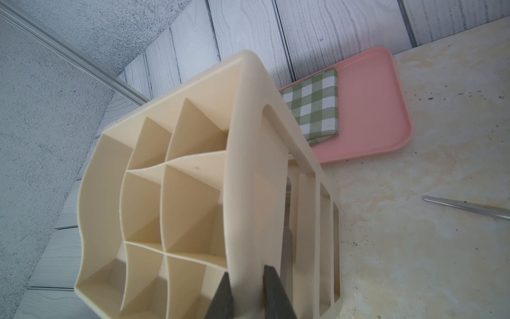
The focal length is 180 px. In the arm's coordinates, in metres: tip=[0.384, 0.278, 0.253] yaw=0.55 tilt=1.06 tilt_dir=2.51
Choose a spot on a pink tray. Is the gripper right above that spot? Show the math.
Pink tray: pixel (367, 105)
Going straight down, the gripper lands at: (298, 269)
Offset right in the image ~ 0.098 m
Offset up in the image ~ 0.250 m
Image right, in the arm's axes = (cos(yaw), sin(yaw)) = (cos(0.55), sin(0.55)) = (0.853, 0.523)
Image up, in the arm's axes = (-sin(yaw), cos(yaw)) = (-0.523, 0.853)
Move = offset right * image right + offset up * image up = 0.098 * (0.853, 0.523) + 0.250 * (-0.523, 0.853) = (-0.047, 0.265) m
Target = tip + move = (0.384, 0.278) + (-0.047, 0.265) = (0.337, 0.543) m
Length of the move = sqrt((-0.047)**2 + 0.265**2) = 0.269 m
Lined up (within 0.02 m)? 0.269 >= 0.02, so no
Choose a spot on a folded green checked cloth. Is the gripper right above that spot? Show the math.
Folded green checked cloth: pixel (314, 105)
Going straight down, the gripper lands at: (298, 269)
Offset right in the image ~ 0.010 m
Offset up in the image ~ 0.285 m
Image right, in the arm's axes = (cos(yaw), sin(yaw)) = (cos(0.55), sin(0.55)) = (0.853, 0.523)
Image up, in the arm's axes = (-sin(yaw), cos(yaw)) = (-0.523, 0.853)
Move = offset right * image right + offset up * image up = 0.010 * (0.853, 0.523) + 0.285 * (-0.523, 0.853) = (-0.141, 0.248) m
Target = tip + move = (0.384, 0.278) + (-0.141, 0.248) = (0.243, 0.526) m
Length of the move = sqrt((-0.141)**2 + 0.248**2) = 0.285 m
Lined up (within 0.02 m)? 0.285 >= 0.02, so no
